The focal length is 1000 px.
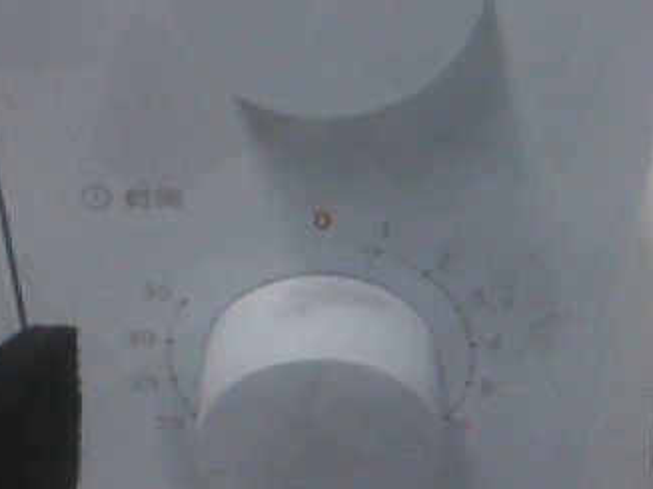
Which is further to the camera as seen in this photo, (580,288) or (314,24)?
(580,288)

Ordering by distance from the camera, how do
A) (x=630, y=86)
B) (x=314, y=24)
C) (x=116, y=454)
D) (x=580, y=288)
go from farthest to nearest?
(x=116, y=454)
(x=580, y=288)
(x=630, y=86)
(x=314, y=24)

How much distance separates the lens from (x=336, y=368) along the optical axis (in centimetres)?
14.0

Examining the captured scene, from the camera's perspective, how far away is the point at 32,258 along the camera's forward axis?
0.492 ft

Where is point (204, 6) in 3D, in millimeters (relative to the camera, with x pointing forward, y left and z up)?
(109, 14, 26)

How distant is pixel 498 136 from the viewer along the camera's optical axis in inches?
5.36

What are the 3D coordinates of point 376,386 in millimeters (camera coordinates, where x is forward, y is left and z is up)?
(142, -7, -20)

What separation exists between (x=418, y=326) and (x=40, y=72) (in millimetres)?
66

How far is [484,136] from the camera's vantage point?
0.136 meters

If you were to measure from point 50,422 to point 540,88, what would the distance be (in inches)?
2.88

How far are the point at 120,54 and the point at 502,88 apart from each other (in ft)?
0.166

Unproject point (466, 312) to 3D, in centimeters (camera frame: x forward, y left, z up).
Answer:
(15.5, -2.2, -1.0)

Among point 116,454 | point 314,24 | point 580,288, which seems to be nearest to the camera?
point 314,24

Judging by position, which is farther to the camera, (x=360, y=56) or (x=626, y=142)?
(x=626, y=142)

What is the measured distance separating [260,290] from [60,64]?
0.044 m

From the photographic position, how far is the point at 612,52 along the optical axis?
5.06 inches

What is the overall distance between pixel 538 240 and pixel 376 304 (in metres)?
0.026

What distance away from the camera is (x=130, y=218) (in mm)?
145

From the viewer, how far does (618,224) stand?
0.145 m

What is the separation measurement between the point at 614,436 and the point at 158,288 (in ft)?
0.599

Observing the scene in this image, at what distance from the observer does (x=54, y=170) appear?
0.141m

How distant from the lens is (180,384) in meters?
0.164
